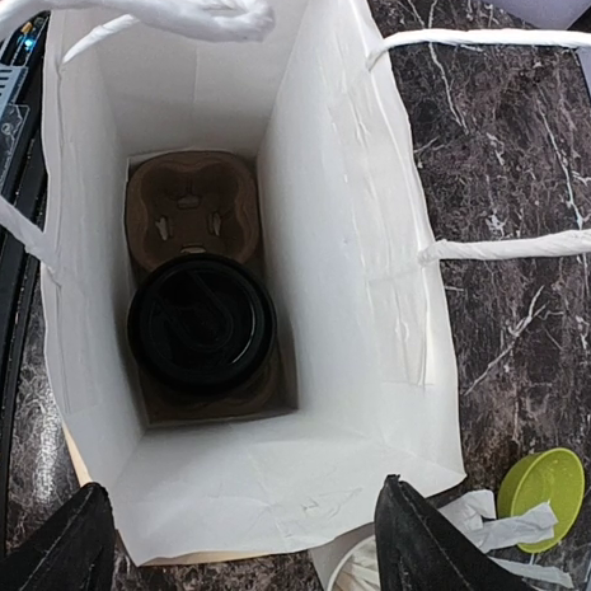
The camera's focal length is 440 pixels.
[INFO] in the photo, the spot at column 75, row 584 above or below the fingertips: below
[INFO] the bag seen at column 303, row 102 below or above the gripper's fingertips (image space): above
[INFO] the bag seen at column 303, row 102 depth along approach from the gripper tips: 0.19 meters
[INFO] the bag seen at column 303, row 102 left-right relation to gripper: right
